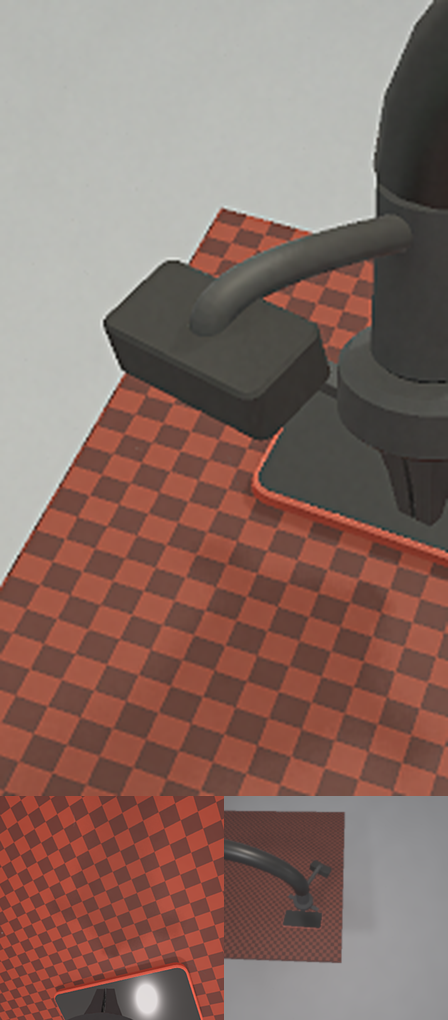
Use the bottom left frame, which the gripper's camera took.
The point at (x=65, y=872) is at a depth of 15.9 cm.
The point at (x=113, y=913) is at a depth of 15.6 cm.
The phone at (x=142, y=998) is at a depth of 15.6 cm.
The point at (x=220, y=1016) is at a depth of 15.1 cm.
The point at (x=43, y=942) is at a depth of 17.8 cm.
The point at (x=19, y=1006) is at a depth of 20.2 cm.
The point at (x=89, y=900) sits 15.9 cm from the camera.
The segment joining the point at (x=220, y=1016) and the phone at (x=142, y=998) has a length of 8.2 cm.
